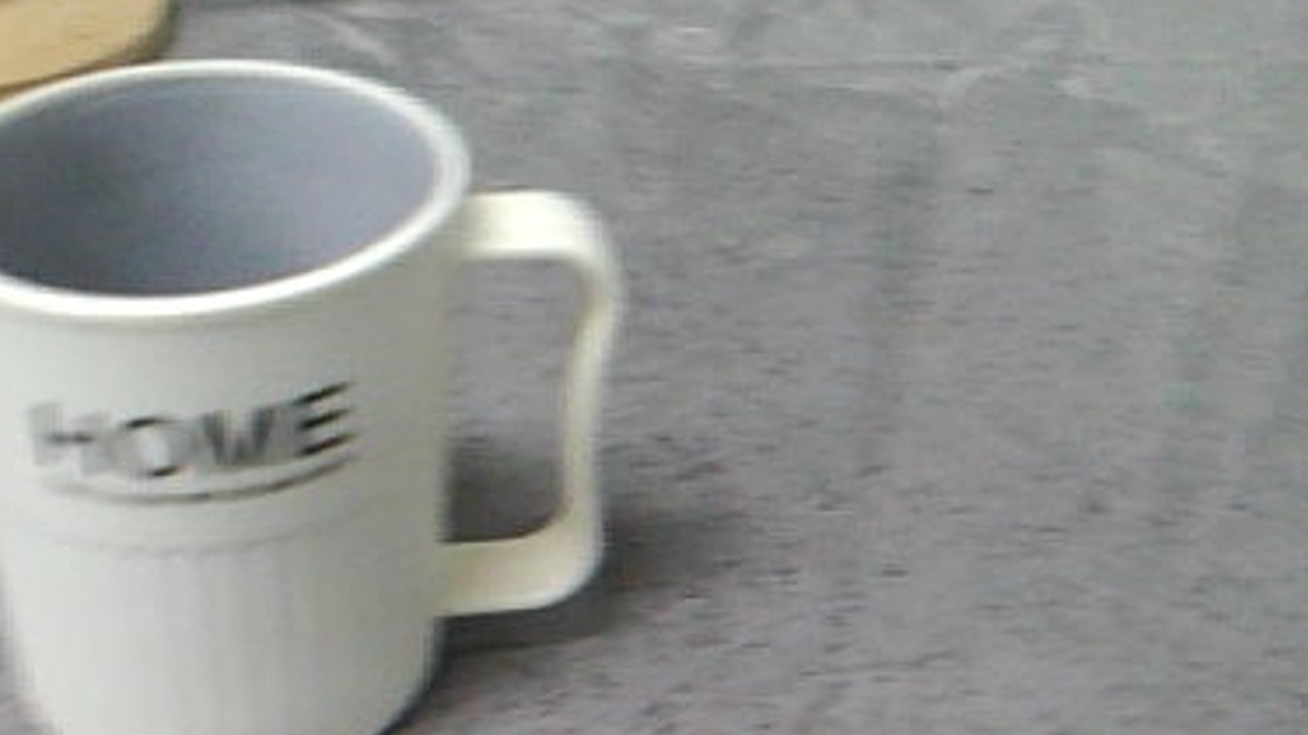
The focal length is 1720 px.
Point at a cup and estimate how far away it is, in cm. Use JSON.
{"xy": [180, 267], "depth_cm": 30.8}
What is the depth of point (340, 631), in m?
0.28
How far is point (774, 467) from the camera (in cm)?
36.6
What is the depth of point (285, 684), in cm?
27.9
